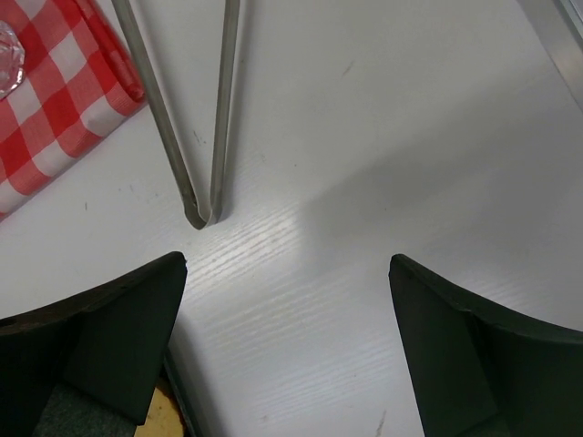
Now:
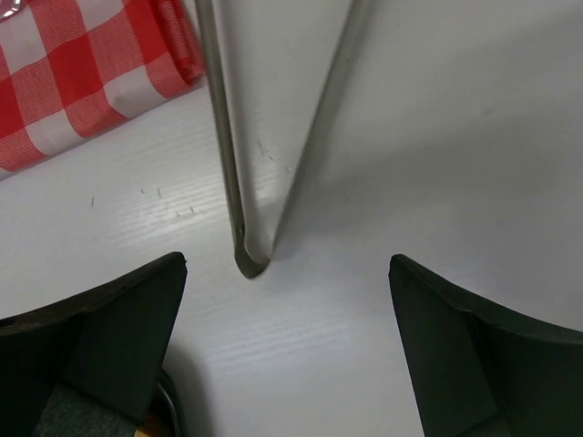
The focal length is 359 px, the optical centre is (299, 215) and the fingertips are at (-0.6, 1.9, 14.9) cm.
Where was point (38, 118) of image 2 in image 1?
[40, 150]
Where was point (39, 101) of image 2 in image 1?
[39, 138]
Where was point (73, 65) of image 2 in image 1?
[59, 107]
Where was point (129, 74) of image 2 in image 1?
[95, 103]
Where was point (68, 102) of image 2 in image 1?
[58, 133]
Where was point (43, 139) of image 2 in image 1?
[45, 165]
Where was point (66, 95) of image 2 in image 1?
[56, 129]
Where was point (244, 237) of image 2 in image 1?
[197, 206]
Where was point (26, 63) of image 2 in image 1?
[29, 115]
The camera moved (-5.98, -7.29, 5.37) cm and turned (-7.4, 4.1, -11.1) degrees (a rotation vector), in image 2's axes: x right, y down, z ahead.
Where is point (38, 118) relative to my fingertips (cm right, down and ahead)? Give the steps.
Match in image 1: (40, 150)
Lens distortion: small
With the camera's turn undone = (40, 150) rotated by (7.4, -4.1, 11.1) degrees = (11, 38)
Shift in y = 38 - 118 = -80 px
Pixels from centre = 38 - 215 = -177 px
Depth = (focal length * move down - pixels from centre * move ahead) / shift = (359 * (-7.29) - (-177) * 5.37) / (-80) = (-2617.11 - (-950.49)) / (-80) = -1666.62 / (-80) = 20.8 cm
Right of the camera: about -15.3 cm
Down from the camera: about -5.7 cm
Offset = (right, down, depth) - fingertips = (-15.3, -5.7, 20.8) - (-0.6, 1.9, 14.9) = (-14.7, -7.6, 5.9) cm
Would the fingertips close on that exact spot? no
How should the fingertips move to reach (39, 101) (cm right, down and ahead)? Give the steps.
Match in image 1: (39, 138)
Lens distortion: small
With the camera's turn undone = (39, 138) rotated by (7.4, -4.1, 11.1) degrees = (11, 25)
Shift in y = 25 - 101 = -76 px
Pixels from centre = 25 - 215 = -190 px
Depth = (focal length * move down - pixels from centre * move ahead) / shift = (359 * (-7.29) - (-190) * 5.37) / (-76) = (-2617.11 - (-1020.3)) / (-76) = -1596.81 / (-76) = 21.0 cm
Right of the camera: about -15.4 cm
Down from the camera: about -6.8 cm
Offset = (right, down, depth) - fingertips = (-15.4, -6.8, 21.0) - (-0.6, 1.9, 14.9) = (-14.8, -8.7, 6.1) cm
Would the fingertips close on that exact spot? no
